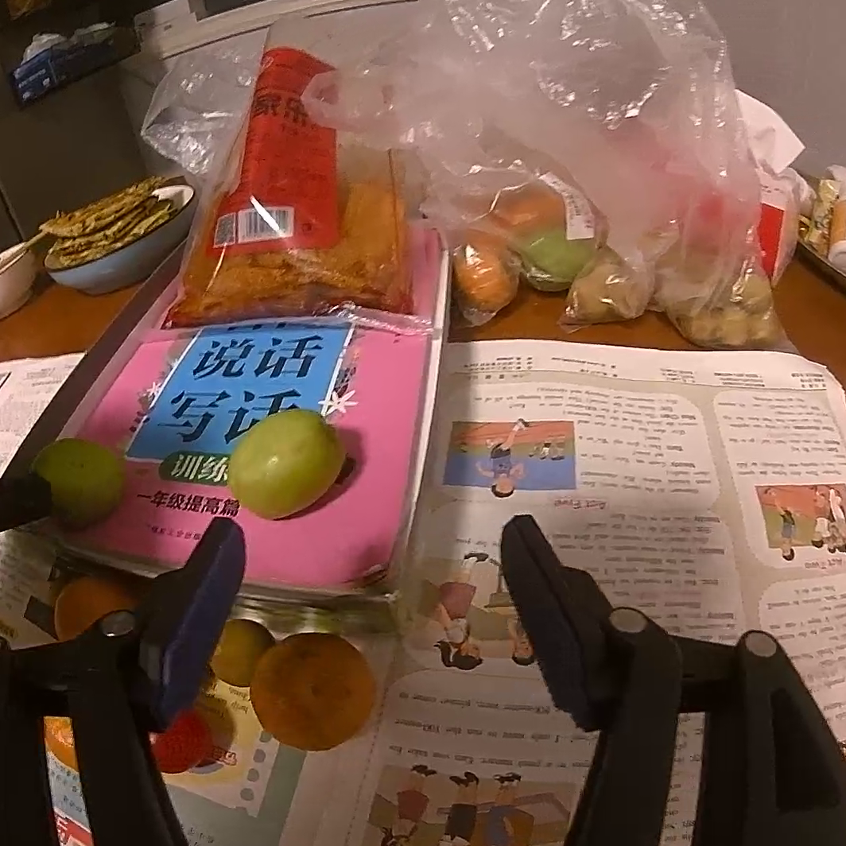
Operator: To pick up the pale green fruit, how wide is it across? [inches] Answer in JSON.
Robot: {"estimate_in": 2.0}
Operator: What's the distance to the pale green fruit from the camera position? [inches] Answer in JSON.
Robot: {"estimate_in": 7.3}
